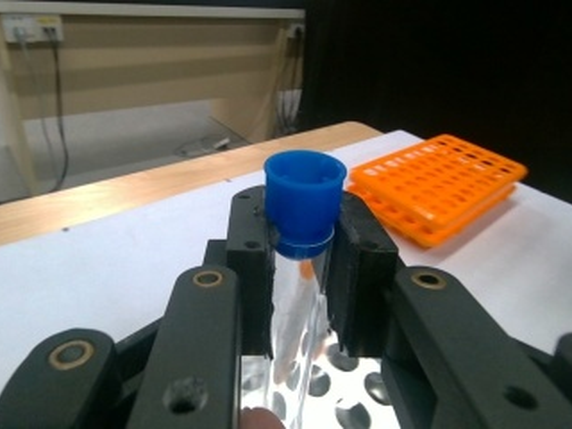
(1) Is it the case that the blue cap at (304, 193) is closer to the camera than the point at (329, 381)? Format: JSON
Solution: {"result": true}
